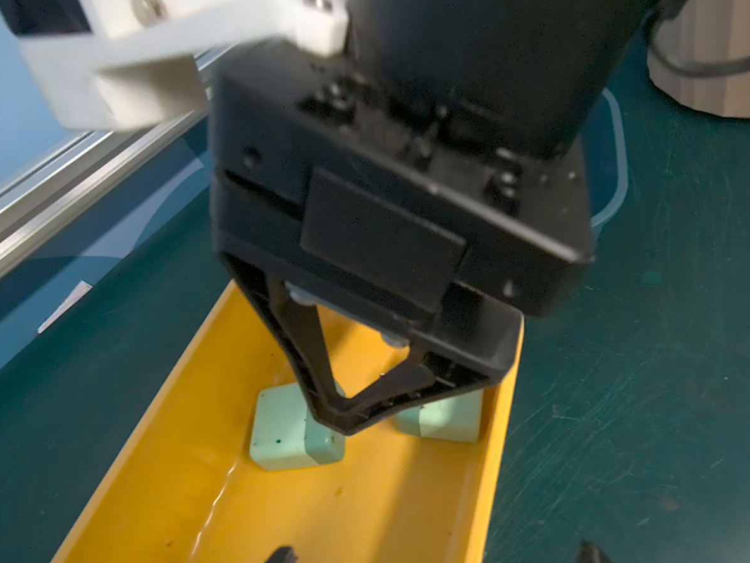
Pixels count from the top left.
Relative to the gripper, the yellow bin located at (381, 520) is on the left.
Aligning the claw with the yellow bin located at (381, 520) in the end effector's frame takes 2.7 cm to the left and 10.0 cm down.
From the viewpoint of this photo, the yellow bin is 21.2 cm away.
